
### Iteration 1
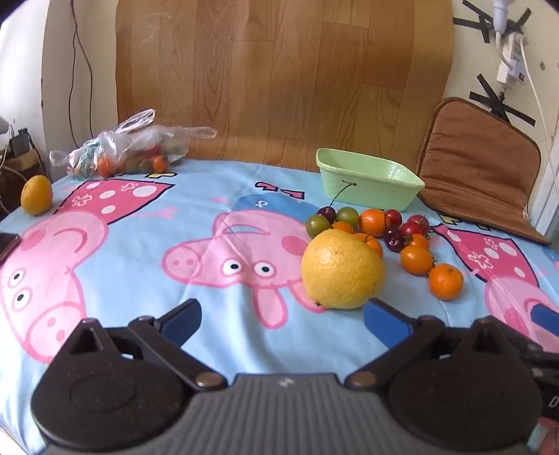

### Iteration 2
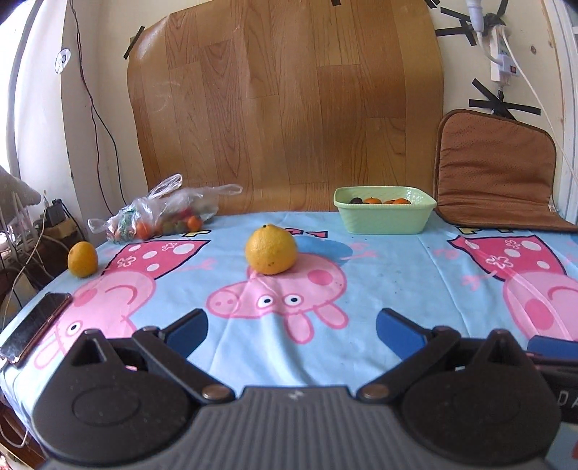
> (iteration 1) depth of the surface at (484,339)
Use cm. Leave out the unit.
7.5
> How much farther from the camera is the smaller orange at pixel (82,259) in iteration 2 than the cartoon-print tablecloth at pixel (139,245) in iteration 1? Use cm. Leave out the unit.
11.9
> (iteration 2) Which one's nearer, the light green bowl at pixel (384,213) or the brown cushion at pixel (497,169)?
light green bowl
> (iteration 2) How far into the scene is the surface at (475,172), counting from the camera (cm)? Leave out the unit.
48.9
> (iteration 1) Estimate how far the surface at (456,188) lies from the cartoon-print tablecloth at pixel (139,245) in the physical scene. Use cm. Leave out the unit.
50.3
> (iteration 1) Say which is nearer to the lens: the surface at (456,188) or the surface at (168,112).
surface at (456,188)
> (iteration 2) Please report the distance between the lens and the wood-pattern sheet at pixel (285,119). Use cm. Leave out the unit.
52.8
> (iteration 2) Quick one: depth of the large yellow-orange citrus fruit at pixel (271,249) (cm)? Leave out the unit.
31.4
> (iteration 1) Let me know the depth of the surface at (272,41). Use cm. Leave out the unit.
44.5
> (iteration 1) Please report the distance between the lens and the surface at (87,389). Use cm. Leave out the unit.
4.3
